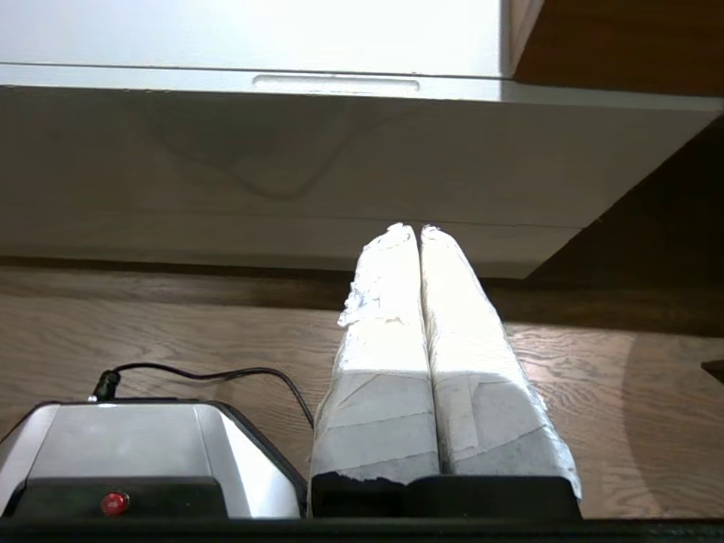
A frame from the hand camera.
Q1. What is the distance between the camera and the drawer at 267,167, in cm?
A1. I'd estimate 46.8 cm.

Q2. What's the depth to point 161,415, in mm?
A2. Depth: 629 mm.

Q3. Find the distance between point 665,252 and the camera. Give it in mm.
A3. Approximately 918 mm.

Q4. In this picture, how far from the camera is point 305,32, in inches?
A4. That's 14.3 in.

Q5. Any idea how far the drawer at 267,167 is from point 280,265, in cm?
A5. It's about 36.9 cm.

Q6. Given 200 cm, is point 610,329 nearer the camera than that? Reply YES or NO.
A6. YES

